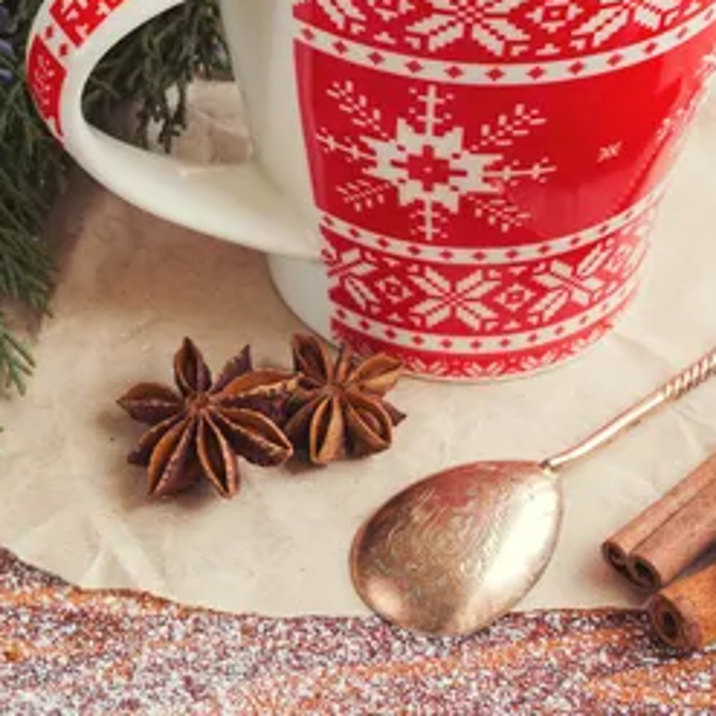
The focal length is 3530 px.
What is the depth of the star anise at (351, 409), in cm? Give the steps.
Edges: (316, 335), (316, 468)
Physical size: about 2.3 cm
Size in the image = 468 - 335 = 133 px
Distance = focal length * physical size / size in the image = 3530 * 2.3 / 133 = 61.0 cm
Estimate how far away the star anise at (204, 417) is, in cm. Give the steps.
Edges: (118, 398), (282, 398)
Physical size: about 2.9 cm
Size in the image = 282 - 118 = 164 px
Distance = focal length * physical size / size in the image = 3530 * 2.9 / 164 = 62.4 cm
